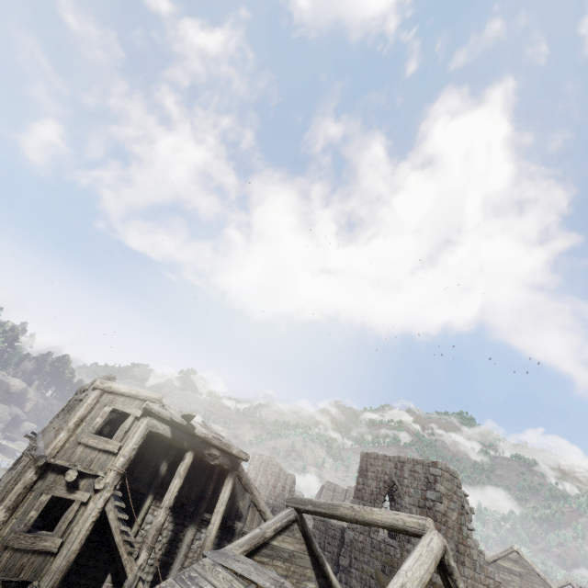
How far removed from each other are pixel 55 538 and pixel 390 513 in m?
10.1

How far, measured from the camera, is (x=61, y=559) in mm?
8867

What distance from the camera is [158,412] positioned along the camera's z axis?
453 inches

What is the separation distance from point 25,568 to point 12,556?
1.73ft

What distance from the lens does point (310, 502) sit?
31.2 feet

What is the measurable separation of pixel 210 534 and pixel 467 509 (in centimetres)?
1680

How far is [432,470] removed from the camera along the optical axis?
1647 cm

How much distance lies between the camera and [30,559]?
8.64 meters

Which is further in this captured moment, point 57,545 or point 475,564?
point 475,564

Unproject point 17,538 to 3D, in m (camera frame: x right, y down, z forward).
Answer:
(-8.00, 7.09, 8.52)

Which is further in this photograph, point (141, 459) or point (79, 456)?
point (141, 459)

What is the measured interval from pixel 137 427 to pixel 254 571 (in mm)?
6965

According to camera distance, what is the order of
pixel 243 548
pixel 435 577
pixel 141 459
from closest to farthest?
pixel 243 548 → pixel 141 459 → pixel 435 577

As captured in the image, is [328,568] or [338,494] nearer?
[328,568]

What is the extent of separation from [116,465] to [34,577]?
3145mm

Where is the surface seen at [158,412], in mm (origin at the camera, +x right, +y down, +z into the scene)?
(-5304, 4621, 11508)

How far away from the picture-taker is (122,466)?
10469mm

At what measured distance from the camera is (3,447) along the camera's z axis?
53.4 metres

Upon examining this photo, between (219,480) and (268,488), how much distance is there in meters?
36.8

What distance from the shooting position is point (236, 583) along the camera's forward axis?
6426 millimetres

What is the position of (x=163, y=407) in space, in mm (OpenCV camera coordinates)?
(-5590, 4878, 12641)

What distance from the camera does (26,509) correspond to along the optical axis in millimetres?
8859

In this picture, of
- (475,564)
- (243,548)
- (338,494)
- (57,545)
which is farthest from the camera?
(338,494)
